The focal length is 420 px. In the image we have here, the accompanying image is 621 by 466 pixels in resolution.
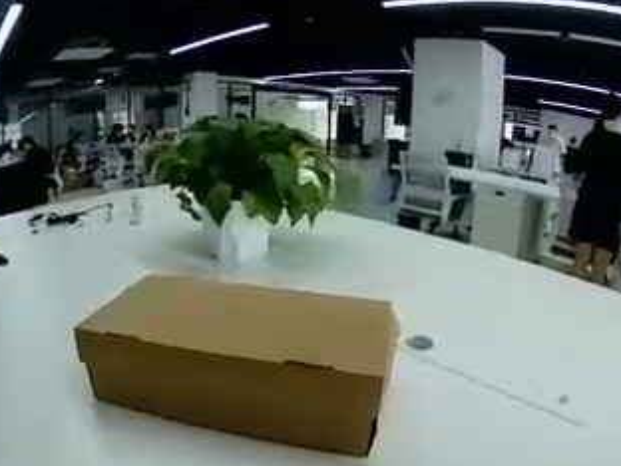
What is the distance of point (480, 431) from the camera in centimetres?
36.6

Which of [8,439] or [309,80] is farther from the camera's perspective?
[309,80]

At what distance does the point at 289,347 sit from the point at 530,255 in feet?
10.82

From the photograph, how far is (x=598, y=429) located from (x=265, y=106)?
6.48 m

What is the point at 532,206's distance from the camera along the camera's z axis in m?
2.99

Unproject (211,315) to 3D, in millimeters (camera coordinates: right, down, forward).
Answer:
(-97, 80, 397)

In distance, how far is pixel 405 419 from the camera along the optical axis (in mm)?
387

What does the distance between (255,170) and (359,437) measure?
0.55 metres

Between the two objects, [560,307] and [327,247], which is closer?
[560,307]

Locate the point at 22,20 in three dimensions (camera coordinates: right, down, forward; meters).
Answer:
(-3.400, -2.825, 3.789)

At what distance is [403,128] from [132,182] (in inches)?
153.89

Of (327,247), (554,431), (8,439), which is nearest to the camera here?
(8,439)

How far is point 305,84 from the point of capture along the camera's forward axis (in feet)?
20.70

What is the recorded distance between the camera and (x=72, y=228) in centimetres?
115.8

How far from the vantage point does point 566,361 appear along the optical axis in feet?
1.65

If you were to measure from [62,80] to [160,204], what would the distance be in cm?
595.9

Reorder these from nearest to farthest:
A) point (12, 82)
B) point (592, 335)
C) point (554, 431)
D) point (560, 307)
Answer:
point (554, 431)
point (592, 335)
point (560, 307)
point (12, 82)

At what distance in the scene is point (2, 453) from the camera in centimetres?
27.8

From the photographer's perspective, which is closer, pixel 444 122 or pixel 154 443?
pixel 154 443

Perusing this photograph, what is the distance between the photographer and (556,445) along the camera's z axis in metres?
0.34

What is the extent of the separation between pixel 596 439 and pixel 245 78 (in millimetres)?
6909

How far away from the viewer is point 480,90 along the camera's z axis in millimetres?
5060

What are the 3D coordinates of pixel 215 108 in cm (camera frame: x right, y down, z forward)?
(-144.4, -199.6, 630.2)
